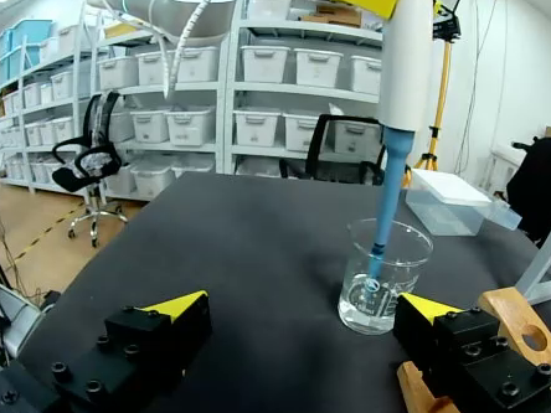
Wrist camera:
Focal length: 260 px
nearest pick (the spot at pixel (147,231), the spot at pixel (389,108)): spot at pixel (389,108)
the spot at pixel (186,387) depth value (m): 0.14
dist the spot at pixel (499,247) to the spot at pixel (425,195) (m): 0.16
